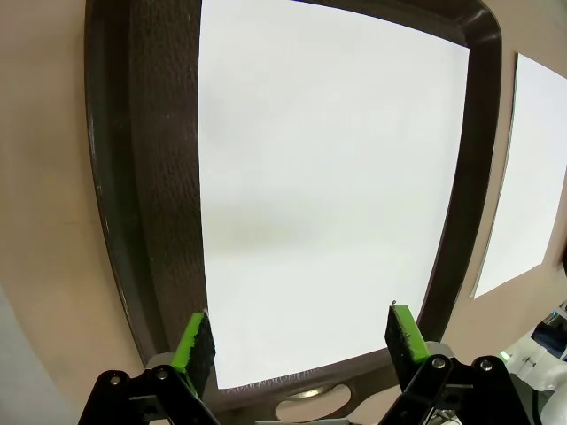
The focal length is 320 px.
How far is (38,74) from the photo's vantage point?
0.134 meters

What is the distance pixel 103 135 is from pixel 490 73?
11.18 inches

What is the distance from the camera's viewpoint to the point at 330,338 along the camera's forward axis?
0.898 ft

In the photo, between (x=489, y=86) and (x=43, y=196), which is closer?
(x=43, y=196)

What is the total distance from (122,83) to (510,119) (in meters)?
0.349

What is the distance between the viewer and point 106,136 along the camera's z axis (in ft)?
0.485

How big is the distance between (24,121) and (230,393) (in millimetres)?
272

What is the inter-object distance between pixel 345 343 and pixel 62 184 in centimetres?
27.0

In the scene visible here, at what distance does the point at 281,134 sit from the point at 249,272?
0.096 meters

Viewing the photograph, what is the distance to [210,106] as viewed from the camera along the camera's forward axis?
0.564ft

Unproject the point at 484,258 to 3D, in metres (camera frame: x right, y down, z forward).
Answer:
(0.243, 0.054, 0.326)

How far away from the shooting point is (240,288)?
0.725 feet

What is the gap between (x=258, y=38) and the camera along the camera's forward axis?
16.5 centimetres

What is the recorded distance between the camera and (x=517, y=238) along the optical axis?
1.134ft

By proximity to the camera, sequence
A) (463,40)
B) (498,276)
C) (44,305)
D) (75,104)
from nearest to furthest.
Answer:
(75,104) < (44,305) < (463,40) < (498,276)

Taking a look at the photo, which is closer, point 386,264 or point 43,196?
point 43,196

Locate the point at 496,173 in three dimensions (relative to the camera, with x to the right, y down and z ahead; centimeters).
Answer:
(22.7, -4.3, 28.2)

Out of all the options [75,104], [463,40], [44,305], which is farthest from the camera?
[463,40]

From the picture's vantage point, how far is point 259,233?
211 mm

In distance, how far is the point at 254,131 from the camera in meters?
0.186

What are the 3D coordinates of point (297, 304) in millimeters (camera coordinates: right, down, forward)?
(13, 71, 244)

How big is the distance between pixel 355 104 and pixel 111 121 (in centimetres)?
15.1

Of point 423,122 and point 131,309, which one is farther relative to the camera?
point 423,122
